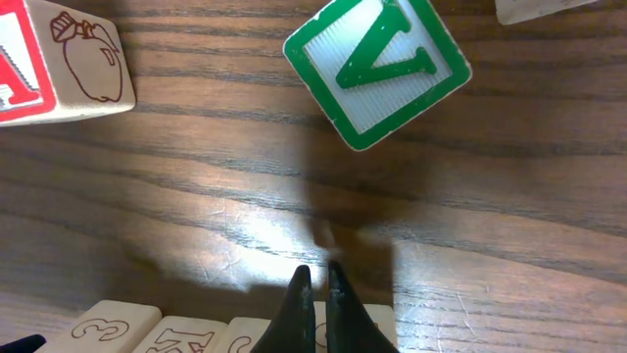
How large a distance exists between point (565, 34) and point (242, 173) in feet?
0.336

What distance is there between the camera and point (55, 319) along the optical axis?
14.1cm

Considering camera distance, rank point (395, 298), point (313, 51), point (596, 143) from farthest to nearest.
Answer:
point (395, 298)
point (596, 143)
point (313, 51)

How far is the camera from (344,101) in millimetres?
69

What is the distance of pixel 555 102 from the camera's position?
0.089 metres

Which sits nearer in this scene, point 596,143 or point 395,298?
point 596,143

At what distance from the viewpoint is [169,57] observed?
0.105 meters

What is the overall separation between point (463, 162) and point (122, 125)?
0.116 metres

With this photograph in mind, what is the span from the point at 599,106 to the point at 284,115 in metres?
0.090

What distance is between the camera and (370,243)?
10.7 cm

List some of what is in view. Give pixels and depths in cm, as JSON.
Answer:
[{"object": "cube", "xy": [54, 63], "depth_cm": 8.2}]

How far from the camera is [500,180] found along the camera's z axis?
0.315 ft

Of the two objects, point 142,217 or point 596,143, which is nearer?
point 596,143

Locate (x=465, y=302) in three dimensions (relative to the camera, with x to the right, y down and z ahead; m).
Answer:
(0.052, 0.043, 0.106)

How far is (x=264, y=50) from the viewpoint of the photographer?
99 millimetres

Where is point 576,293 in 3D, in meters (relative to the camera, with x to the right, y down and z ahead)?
(0.084, 0.038, 0.100)

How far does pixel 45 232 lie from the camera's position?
5.14 inches

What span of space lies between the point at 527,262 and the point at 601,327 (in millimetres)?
31
